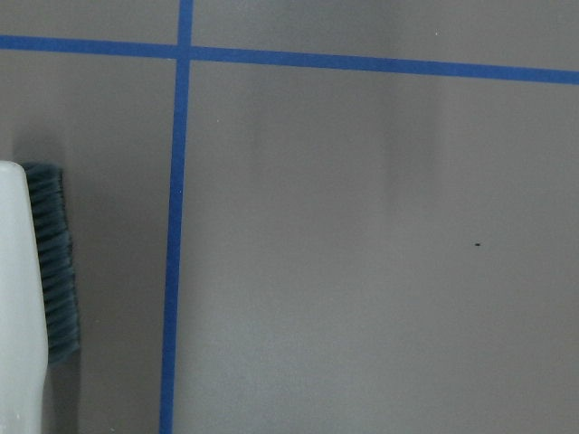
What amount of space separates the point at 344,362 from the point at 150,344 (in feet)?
0.492

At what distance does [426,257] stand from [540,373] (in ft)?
0.434

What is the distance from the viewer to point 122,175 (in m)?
0.314

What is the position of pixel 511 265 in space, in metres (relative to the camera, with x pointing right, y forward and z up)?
(0.172, 0.326, -0.039)

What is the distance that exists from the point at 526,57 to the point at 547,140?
0.066 meters

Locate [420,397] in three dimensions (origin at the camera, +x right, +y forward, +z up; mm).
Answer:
(102, 329, -143)

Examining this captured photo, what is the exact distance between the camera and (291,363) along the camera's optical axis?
32.5 centimetres

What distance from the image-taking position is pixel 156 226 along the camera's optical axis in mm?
317

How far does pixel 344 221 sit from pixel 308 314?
0.077 metres

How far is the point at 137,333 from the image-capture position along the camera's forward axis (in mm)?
321

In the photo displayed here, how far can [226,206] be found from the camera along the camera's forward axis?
0.318 meters

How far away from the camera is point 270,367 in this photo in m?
0.325

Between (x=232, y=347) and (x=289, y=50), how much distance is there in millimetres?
230

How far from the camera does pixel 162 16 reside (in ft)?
1.014

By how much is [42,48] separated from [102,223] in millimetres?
137

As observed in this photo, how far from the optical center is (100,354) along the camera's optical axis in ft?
1.052

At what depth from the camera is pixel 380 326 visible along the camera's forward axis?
1.069 ft

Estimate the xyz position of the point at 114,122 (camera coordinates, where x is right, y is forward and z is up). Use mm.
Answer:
(-131, 312, 70)
